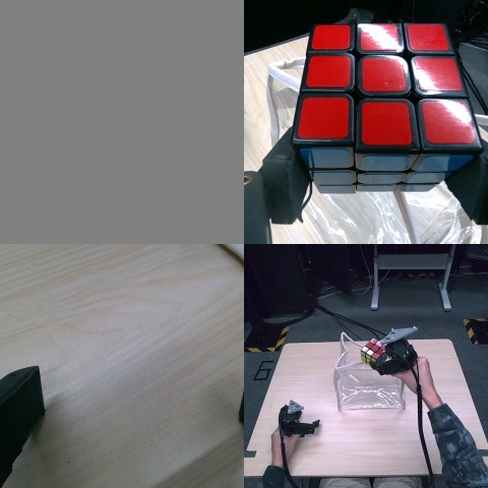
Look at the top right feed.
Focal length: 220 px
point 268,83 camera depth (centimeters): 20.2
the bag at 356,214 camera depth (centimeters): 32.5
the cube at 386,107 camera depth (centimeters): 7.5
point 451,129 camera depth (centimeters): 7.2
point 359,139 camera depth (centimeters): 6.9
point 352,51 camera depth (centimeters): 8.5
